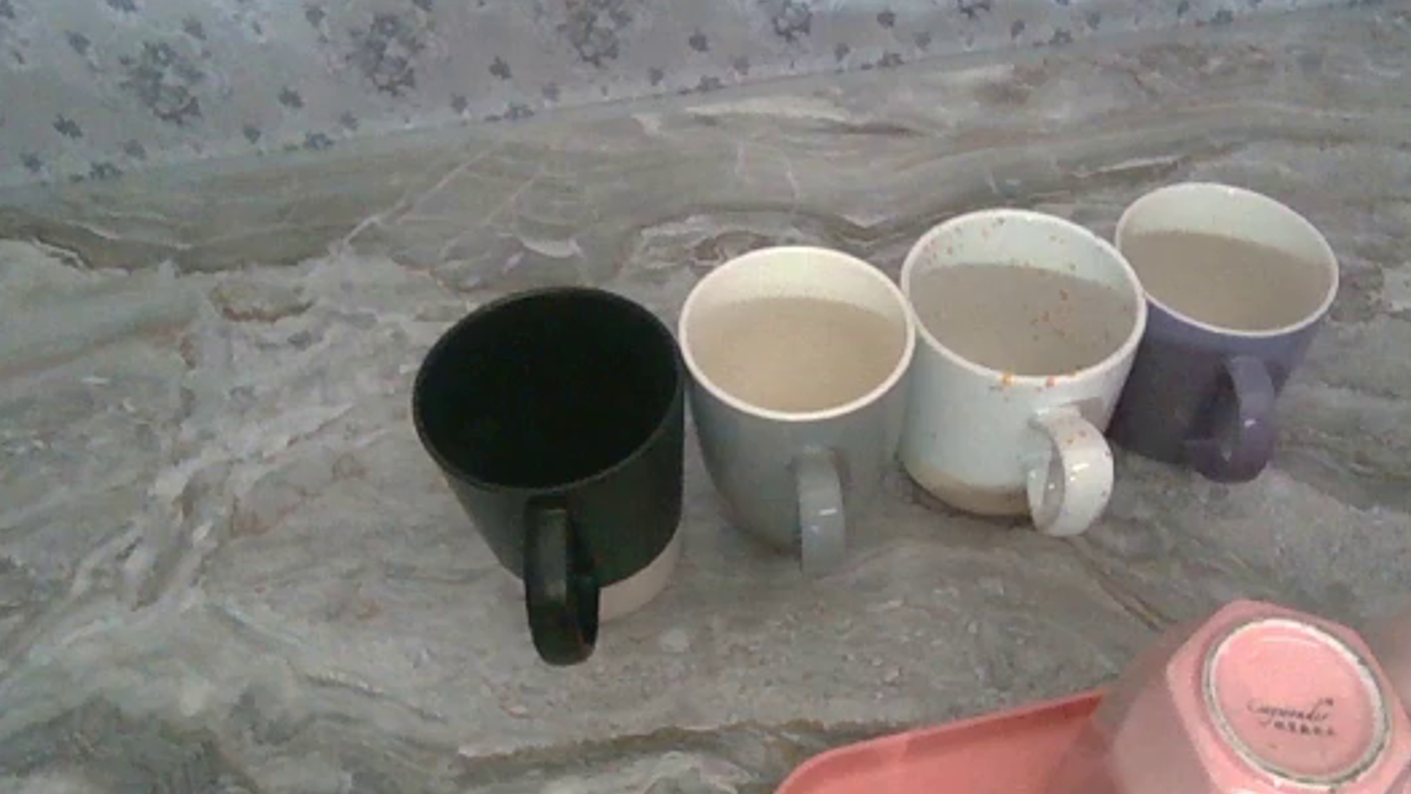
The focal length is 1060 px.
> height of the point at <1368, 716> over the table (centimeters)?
11.2 cm
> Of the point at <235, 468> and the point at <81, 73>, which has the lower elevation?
the point at <235, 468>
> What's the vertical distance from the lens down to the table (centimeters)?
35.9 cm
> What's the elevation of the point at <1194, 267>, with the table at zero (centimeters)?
5.9 cm
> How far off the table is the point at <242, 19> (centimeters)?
6.4 cm
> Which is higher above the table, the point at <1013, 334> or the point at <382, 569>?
the point at <1013, 334>
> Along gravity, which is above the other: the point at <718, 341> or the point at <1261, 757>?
the point at <1261, 757>
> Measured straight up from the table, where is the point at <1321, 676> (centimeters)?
11.2 cm
